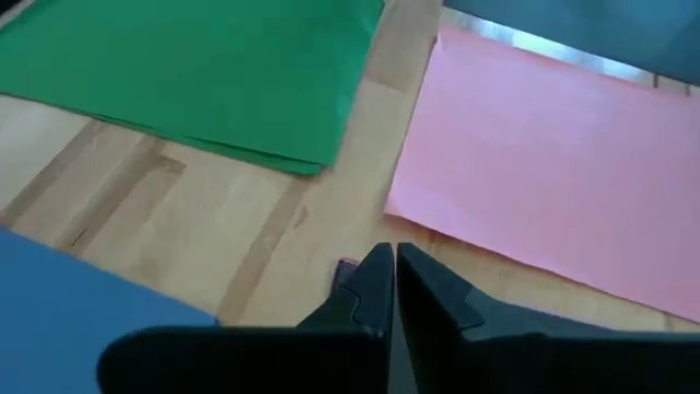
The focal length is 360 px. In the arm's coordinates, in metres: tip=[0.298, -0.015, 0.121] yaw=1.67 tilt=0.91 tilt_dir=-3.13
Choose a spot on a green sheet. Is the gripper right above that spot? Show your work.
Green sheet: pixel (226, 76)
Where the gripper would land: (349, 339)
Gap right in the picture ≈ -0.106 m
Gap up in the picture ≈ 0.207 m
Picture right, in the arm's axes = (cos(yaw), sin(yaw)) = (cos(1.67), sin(1.67)) = (-0.099, 0.995)
Picture up, in the arm's axes = (-sin(yaw), cos(yaw)) = (-0.995, -0.099)
Move = gap right × picture right + gap up × picture up = -0.106 × (-0.099, 0.995) + 0.207 × (-0.995, -0.099) = (-0.195, -0.126) m
New position = tip + move = (0.298, -0.015) + (-0.195, -0.126) = (0.103, -0.141) m
Distance to move = √((-0.195)² + (-0.126)²) = 0.232 m
Lined up (within 0.02 m)? 0.232 ≥ 0.02, so no
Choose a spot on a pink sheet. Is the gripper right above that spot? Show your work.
Pink sheet: pixel (548, 170)
Where the gripper would land: (349, 339)
Gap right in the picture ≈ 0.161 m
Gap up in the picture ≈ 0.130 m
Picture right, in the arm's axes = (cos(yaw), sin(yaw)) = (cos(1.67), sin(1.67)) = (-0.099, 0.995)
Picture up, in the arm's axes = (-sin(yaw), cos(yaw)) = (-0.995, -0.099)
Move = gap right × picture right + gap up × picture up = 0.161 × (-0.099, 0.995) + 0.130 × (-0.995, -0.099) = (-0.145, 0.147) m
New position = tip + move = (0.298, -0.015) + (-0.145, 0.147) = (0.153, 0.132) m
Distance to move = √((-0.145)² + 0.147²) = 0.206 m
Lined up (within 0.02 m)? 0.206 ≥ 0.02, so no
